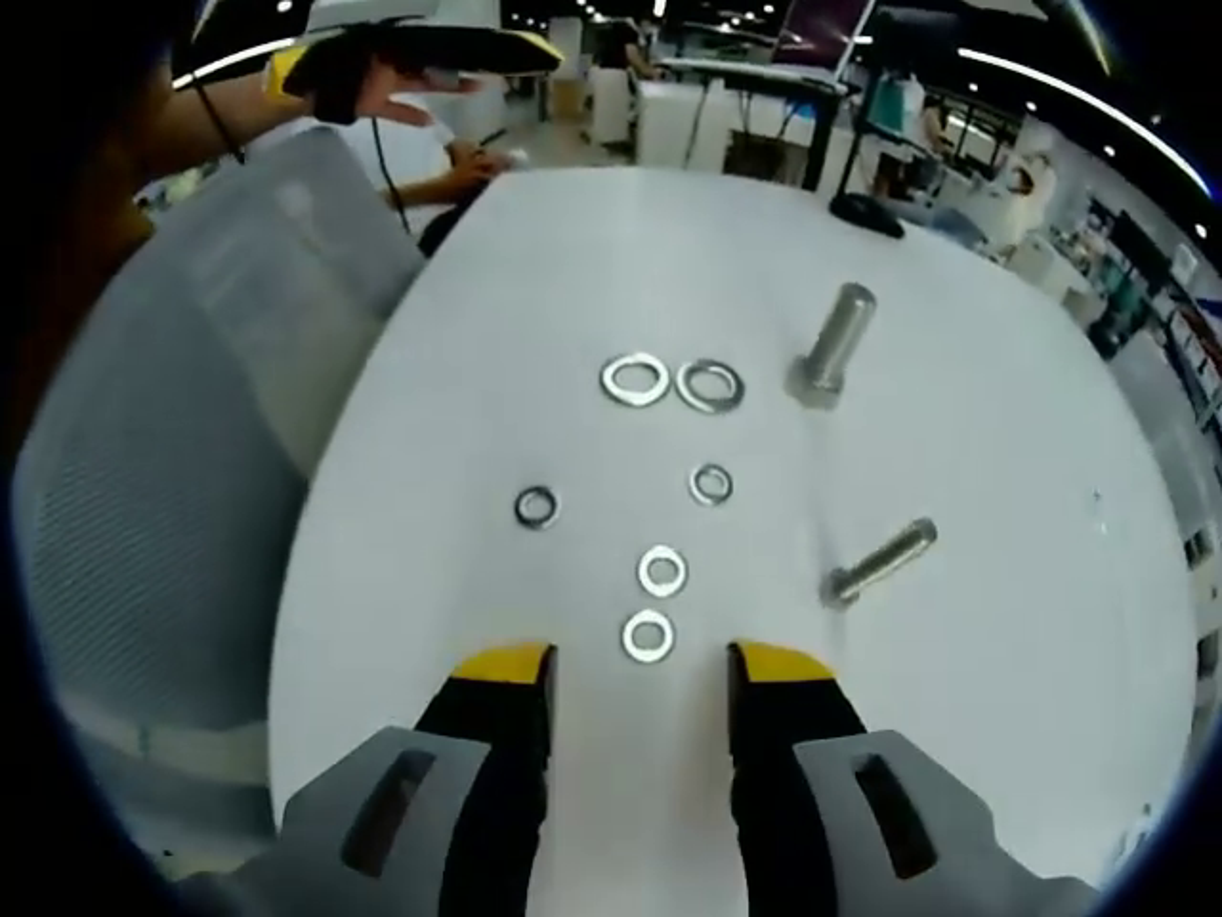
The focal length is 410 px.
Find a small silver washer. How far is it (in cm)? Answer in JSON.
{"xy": [659, 553], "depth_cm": 15.0}
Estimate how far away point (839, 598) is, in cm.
13.7
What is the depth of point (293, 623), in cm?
12.3
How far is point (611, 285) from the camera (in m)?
0.245
